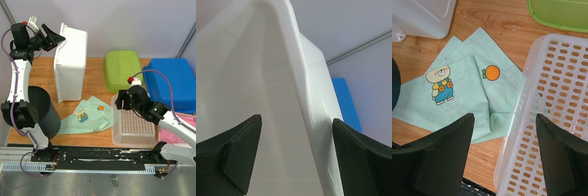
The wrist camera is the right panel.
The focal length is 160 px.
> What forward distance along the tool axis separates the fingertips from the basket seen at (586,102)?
That'd be 1.9 inches.
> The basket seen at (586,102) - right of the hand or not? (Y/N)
Y
